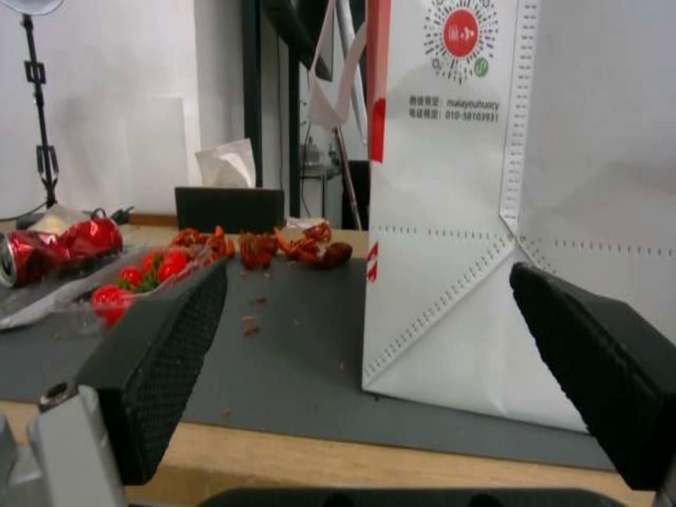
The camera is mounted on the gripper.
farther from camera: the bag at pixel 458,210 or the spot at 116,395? the bag at pixel 458,210
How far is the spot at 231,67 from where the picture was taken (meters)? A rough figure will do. 1.03m
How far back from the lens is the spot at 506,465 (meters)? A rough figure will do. 0.21m
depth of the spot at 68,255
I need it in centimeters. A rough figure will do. 49cm
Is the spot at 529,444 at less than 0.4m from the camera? yes
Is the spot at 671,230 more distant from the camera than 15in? no
